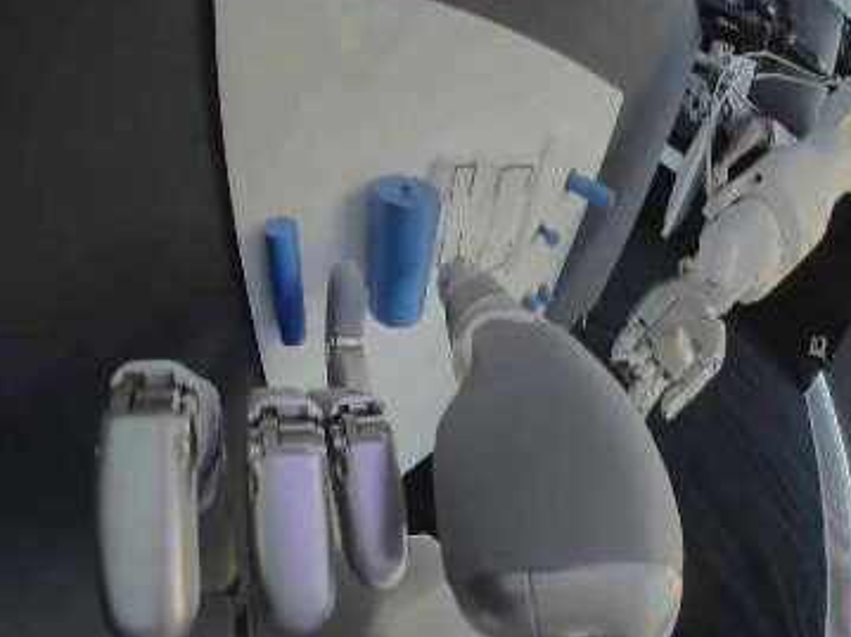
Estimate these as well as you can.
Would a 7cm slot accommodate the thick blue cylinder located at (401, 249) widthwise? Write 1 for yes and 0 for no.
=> 1
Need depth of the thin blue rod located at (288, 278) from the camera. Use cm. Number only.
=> 12.3
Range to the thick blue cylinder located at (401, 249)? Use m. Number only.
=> 0.141
